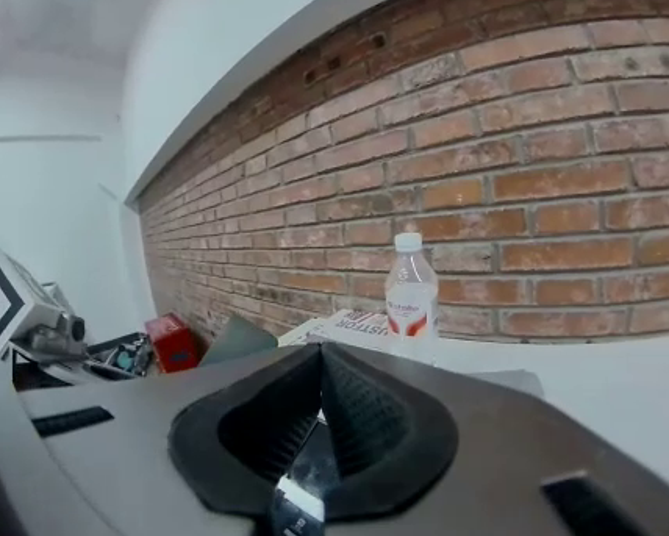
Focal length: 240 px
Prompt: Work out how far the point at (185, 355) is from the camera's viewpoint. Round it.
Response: 113 cm or so.

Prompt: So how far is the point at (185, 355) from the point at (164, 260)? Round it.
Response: ~76 cm

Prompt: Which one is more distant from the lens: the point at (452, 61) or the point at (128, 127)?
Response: I'd go with the point at (128, 127).

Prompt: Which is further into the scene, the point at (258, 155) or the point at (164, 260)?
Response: The point at (164, 260) is the farther one.

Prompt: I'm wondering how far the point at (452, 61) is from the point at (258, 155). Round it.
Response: Around 57 cm, point to point.

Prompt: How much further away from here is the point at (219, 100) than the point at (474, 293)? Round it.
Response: 18 cm, approximately.

